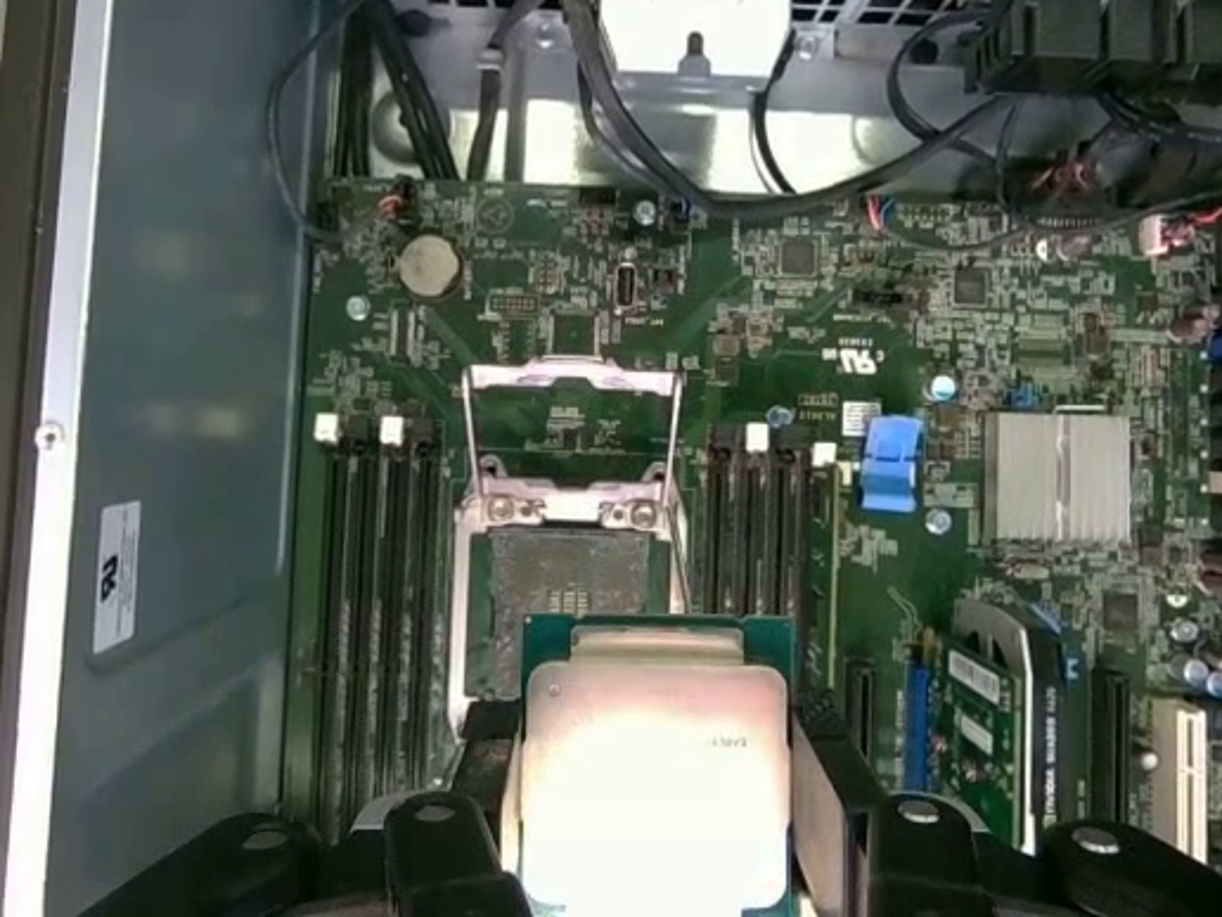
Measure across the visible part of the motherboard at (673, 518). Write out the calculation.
Physical size ~ 29.7 cm
Opposite edges: (298, 499), (1199, 545)
Size in the image = sqrt((1199 - 298)**2 + (545 - 499)**2) = 902 px
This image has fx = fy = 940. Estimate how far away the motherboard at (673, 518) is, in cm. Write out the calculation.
Distance = focal length * physical size / size in the image = 940 * 29.7 / 902 = 31.0 cm
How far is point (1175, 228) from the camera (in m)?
0.314
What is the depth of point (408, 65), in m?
0.325
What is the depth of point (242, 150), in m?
0.256
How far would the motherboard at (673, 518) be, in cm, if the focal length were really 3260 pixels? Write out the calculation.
Distance = focal length * physical size / size in the image = 3260 * 29.7 / 902 = 107.3 cm
